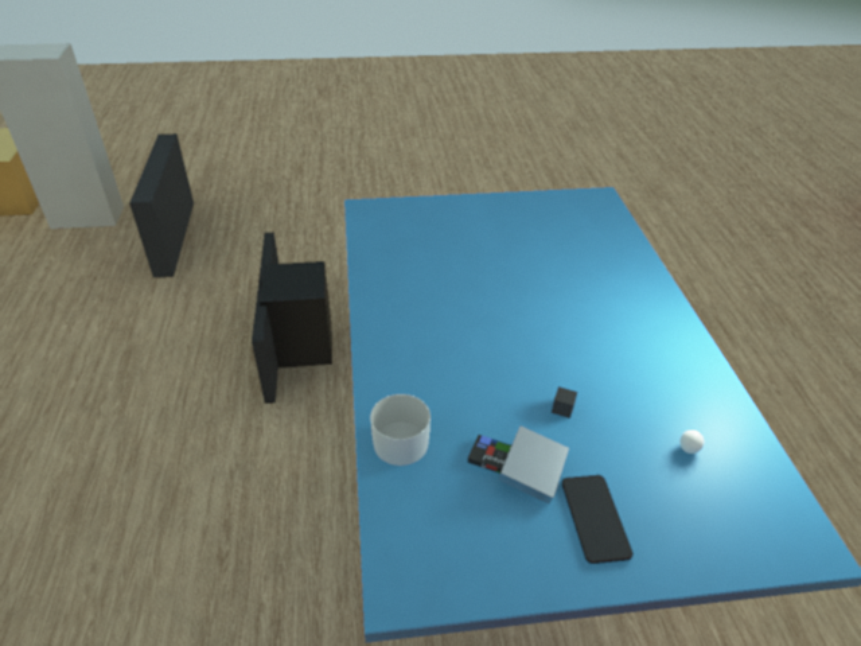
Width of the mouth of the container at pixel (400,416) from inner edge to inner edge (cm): 9.8
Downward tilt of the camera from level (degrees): 41
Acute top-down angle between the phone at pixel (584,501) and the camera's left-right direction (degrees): 83
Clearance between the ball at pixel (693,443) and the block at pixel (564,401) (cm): 18.8
